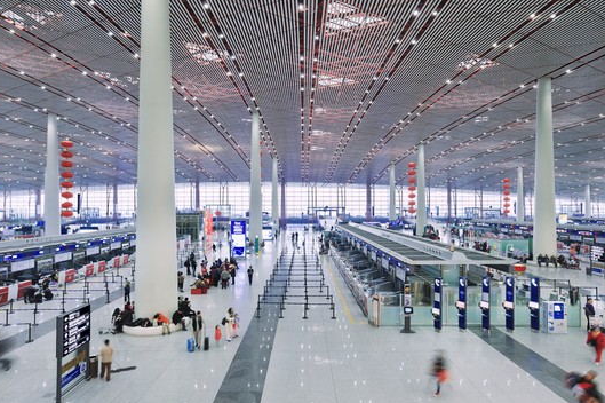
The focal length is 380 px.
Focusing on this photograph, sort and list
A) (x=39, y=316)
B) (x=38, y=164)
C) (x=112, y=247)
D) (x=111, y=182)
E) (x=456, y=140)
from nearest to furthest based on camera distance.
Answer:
1. (x=39, y=316)
2. (x=112, y=247)
3. (x=456, y=140)
4. (x=38, y=164)
5. (x=111, y=182)

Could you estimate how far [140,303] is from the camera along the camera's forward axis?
35.9 ft

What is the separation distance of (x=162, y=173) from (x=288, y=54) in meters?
10.3

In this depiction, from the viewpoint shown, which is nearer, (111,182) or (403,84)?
(403,84)

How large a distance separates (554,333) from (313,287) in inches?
366

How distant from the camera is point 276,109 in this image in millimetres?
28798

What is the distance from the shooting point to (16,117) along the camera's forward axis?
27421 millimetres

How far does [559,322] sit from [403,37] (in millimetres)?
12516

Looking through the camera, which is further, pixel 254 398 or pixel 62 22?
pixel 62 22

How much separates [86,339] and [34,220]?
2920 inches

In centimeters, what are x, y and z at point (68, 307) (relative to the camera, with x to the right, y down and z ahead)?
(-861, 389, 1392)

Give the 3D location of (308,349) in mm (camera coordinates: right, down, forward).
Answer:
(138, 3616, 9276)

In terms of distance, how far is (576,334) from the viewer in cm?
1058

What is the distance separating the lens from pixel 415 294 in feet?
41.0

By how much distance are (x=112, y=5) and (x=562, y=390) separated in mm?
16912

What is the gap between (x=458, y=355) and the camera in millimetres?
8918

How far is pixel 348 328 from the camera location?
1121 centimetres

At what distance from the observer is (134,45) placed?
17.0 m

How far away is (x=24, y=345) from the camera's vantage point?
9.55m

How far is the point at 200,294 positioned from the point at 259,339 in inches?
259

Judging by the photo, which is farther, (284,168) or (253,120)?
(284,168)

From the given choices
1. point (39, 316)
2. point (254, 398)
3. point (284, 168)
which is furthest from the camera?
point (284, 168)

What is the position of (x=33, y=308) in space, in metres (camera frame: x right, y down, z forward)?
(-9.74, 3.88, 13.72)
